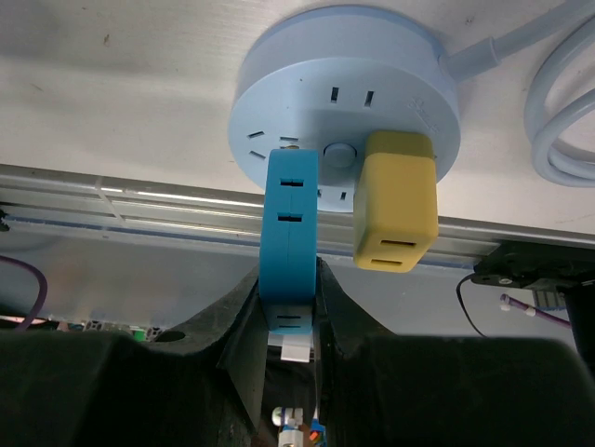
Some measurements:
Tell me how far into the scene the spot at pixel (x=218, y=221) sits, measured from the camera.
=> 11.4 inches
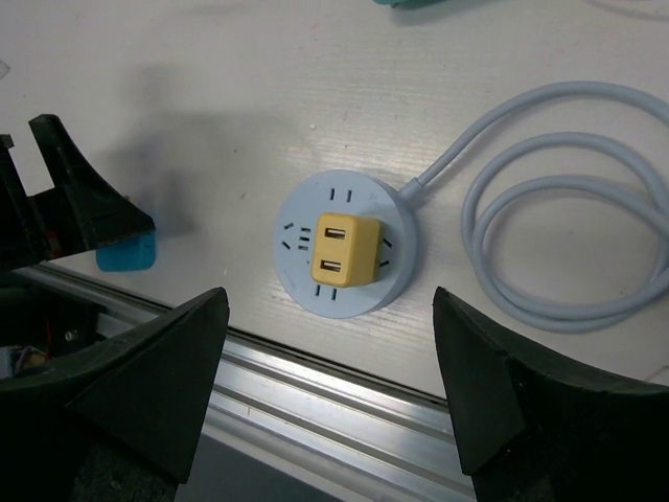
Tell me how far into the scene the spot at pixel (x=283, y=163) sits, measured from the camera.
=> 12.8 inches
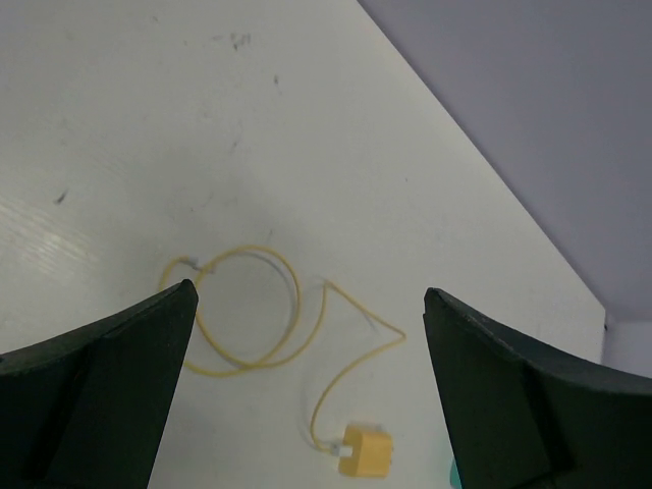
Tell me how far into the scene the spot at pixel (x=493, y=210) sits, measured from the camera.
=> 23.6 inches
